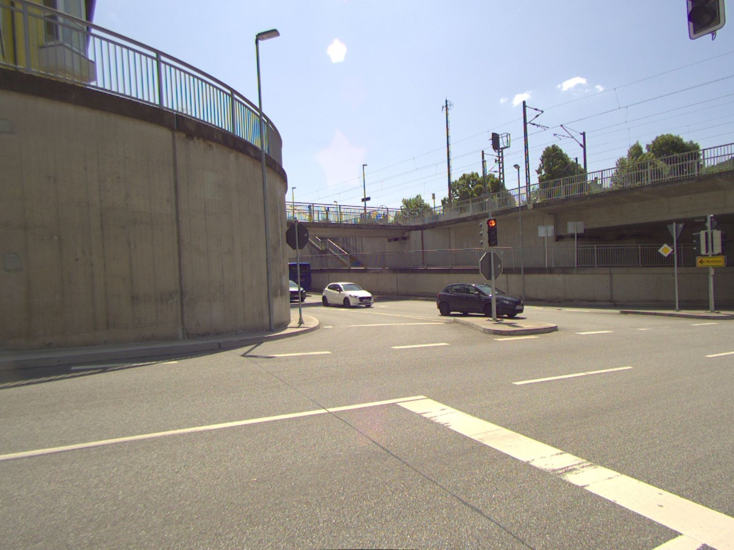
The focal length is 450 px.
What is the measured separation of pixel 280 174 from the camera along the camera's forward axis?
15.6 meters

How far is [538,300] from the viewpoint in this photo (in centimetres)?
2720

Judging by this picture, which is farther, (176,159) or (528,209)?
(528,209)

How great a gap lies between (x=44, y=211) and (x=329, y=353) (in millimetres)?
5698

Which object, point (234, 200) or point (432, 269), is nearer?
point (234, 200)

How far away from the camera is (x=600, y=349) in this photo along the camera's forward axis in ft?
30.9

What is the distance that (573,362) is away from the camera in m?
7.91

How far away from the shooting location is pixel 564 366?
24.8 feet

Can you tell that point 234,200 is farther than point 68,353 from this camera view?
Yes

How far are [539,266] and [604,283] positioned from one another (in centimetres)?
373

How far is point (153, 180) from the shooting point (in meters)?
9.78

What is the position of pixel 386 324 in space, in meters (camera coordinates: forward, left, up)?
(14.71, -0.64, -1.55)

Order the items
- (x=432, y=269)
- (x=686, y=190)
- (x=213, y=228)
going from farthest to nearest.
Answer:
(x=432, y=269)
(x=686, y=190)
(x=213, y=228)

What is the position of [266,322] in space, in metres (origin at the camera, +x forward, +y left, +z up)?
(13.48, 3.00, -1.37)

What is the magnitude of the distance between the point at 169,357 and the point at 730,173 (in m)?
24.8

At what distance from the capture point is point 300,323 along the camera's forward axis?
14658mm

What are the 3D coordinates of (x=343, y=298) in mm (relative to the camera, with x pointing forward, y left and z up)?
(26838, 1374, -1319)

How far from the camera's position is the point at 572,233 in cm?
2714

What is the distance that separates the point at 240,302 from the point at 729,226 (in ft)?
113

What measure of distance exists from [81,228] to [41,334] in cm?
199

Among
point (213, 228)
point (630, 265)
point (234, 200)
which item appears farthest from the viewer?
point (630, 265)

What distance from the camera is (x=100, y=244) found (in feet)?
29.1

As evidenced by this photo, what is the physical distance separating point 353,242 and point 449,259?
43.4 ft
